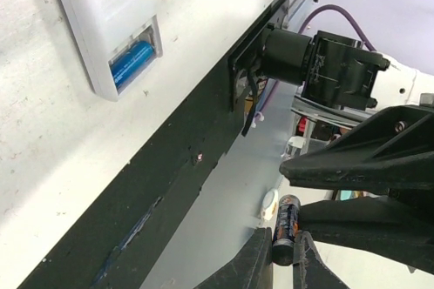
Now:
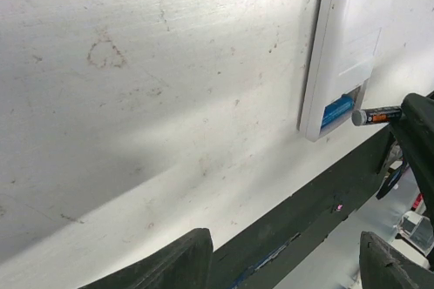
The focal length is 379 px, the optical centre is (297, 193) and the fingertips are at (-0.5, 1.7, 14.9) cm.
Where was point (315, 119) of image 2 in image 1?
[105, 77]
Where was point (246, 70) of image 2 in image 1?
out of view
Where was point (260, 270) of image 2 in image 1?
[128, 247]
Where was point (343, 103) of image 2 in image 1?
[139, 49]
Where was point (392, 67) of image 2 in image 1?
out of view
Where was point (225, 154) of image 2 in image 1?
out of view
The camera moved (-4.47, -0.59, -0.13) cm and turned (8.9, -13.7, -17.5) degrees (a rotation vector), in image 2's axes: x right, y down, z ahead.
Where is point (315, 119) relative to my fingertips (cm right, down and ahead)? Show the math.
In image 1: (105, 77)
Lens distortion: small
Without the rotation = (105, 77) rotated by (-8.9, 13.7, 17.5) degrees = (242, 111)
Disparity in x = 242 - 315 = -73 px
Pixels from centre = 242 - 297 = -55 px
Depth = (focal length * move right - pixels from centre * move ahead) / disparity = (379 * (-4.47) - (-55) * (-0.13)) / (-73) = (-1694.13 - 7.15) / (-73) = -1701.28 / (-73) = 23.3 cm
Right of the camera = (x - centre x) * depth / focal length = (315 - 297) * 23.3 / 379 = 1.1 cm
Down from the camera = (y - centre y) * depth / focal length = (119 - 193) * 23.3 / 379 = -4.5 cm
From the fingertips = (right, down, depth) - fingertips = (1.1, -4.5, 23.3) - (-0.5, 1.7, 14.9) = (1.6, -6.2, 8.4) cm
Would closing now pinch that exact spot? no
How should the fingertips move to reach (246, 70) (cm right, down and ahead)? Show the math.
In image 1: out of view, so can't triangulate
Estimated depth: about 17.4 cm
Right of the camera = (x - centre x) * depth / focal length = (246 - 297) * 17.4 / 379 = -2.3 cm
Down from the camera = (y - centre y) * depth / focal length = (70 - 193) * 17.4 / 379 = -5.6 cm
From the fingertips = (right, down, depth) - fingertips = (-2.3, -5.6, 17.4) - (-0.5, 1.7, 14.9) = (-1.8, -7.3, 2.5) cm
Would closing now pinch that exact spot? no
